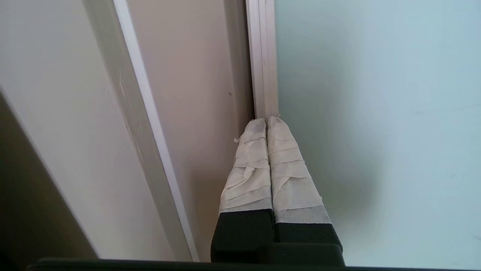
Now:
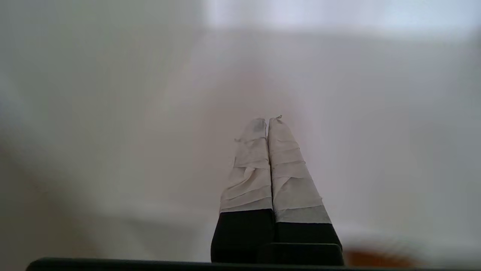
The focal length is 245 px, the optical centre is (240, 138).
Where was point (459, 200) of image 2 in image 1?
out of view
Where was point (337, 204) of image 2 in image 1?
out of view
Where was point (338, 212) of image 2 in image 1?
out of view
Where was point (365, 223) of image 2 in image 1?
out of view
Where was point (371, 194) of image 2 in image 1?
out of view
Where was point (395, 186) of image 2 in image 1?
out of view
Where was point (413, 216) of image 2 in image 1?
out of view
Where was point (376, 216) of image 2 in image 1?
out of view
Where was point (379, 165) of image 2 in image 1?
out of view
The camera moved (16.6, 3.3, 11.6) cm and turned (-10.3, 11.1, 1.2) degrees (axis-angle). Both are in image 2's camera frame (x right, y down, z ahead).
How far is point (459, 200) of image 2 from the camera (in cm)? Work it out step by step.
Same point in image 1: out of view, so can't triangulate
Depth by eye ≈ 22.7 cm
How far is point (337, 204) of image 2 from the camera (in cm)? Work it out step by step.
Same point in image 1: out of view, so can't triangulate
Depth by eye ≈ 22.9 cm
